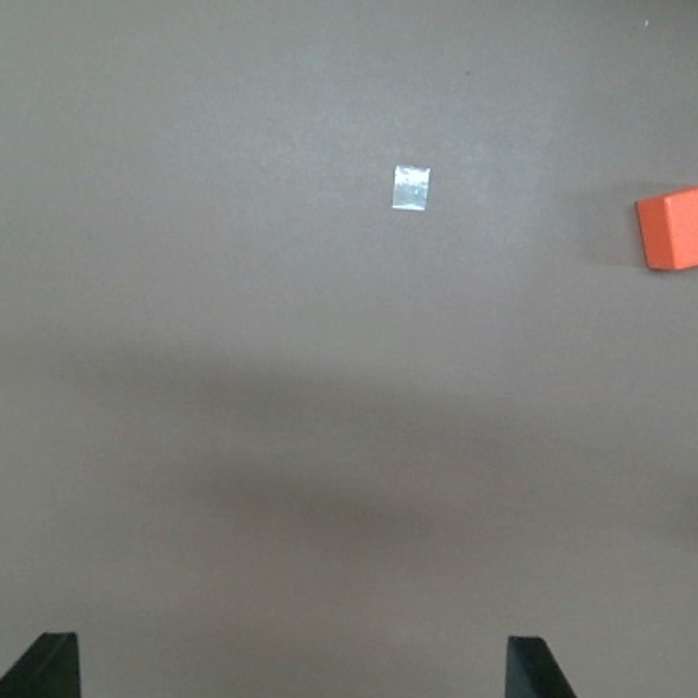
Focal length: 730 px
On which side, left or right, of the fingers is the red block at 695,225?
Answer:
Right.
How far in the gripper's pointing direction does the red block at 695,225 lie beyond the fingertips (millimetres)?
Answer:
322 millimetres.
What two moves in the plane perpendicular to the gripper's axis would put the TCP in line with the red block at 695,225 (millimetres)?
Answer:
Right: 242 millimetres, up: 135 millimetres.
